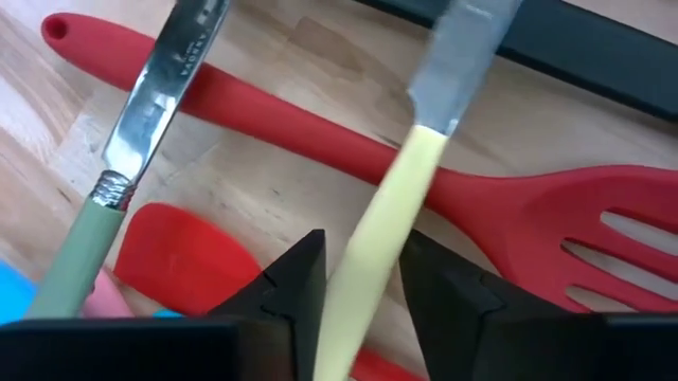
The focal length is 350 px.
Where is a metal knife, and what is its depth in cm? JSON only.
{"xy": [186, 36], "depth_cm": 10.3}
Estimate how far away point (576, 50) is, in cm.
9.0
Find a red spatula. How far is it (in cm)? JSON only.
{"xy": [182, 264], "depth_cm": 12.7}
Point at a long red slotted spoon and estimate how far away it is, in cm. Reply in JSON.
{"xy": [519, 213], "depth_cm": 9.5}
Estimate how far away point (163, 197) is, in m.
0.134
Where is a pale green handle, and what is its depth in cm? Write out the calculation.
Position in the image: (67, 284)
Opposite edges: (56, 255), (95, 275)
Span in the image = sqrt((95 - 56)^2 + (275 - 255)^2) = 44 px
Real span ≈ 1.3 cm
Distance = focal length * real span / span in the image = 350 * 1.3 / 44 = 10.3 cm
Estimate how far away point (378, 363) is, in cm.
11.2
